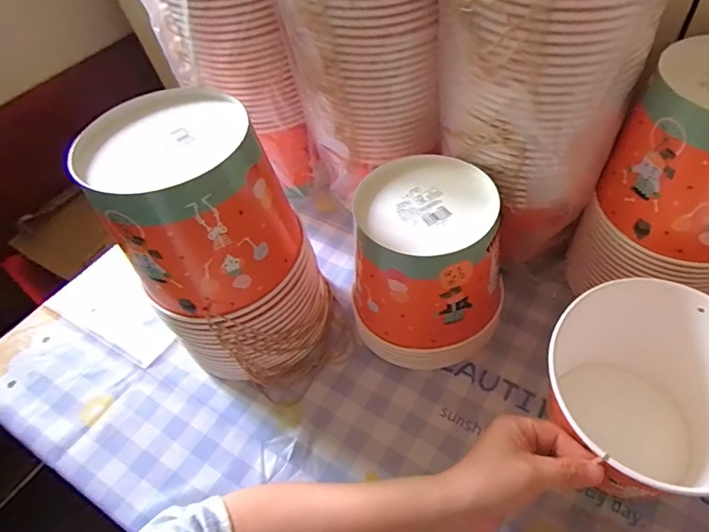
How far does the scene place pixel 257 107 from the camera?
54.6 cm

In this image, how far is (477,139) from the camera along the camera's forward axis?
415 millimetres

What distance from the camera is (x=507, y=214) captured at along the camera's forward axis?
447mm

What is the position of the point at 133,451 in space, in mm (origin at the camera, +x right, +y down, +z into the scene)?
(-221, 187, 489)

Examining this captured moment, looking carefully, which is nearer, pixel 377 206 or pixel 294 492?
pixel 294 492

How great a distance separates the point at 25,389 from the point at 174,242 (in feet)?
1.102

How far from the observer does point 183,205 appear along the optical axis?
33.8 centimetres

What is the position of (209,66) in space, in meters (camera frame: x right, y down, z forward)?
(-0.156, -0.218, 0.521)

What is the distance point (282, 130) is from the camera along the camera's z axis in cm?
58.2

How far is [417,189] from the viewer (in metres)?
0.434

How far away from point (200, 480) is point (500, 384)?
1.027 ft

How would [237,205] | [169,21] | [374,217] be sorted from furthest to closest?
[169,21]
[374,217]
[237,205]

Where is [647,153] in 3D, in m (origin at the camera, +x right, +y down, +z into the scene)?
(0.246, -0.095, 0.363)

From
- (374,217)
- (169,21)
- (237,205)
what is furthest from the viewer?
(169,21)

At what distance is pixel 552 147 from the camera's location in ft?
1.194

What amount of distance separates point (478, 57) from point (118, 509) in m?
0.510

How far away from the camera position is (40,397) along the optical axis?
21.12 inches

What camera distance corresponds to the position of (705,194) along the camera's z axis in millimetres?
343

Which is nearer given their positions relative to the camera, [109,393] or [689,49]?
[689,49]

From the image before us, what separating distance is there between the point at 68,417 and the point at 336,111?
0.429m

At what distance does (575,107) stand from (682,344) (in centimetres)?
25.2

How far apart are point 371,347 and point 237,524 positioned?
20.4 centimetres

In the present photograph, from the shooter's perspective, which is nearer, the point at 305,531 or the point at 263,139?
the point at 305,531
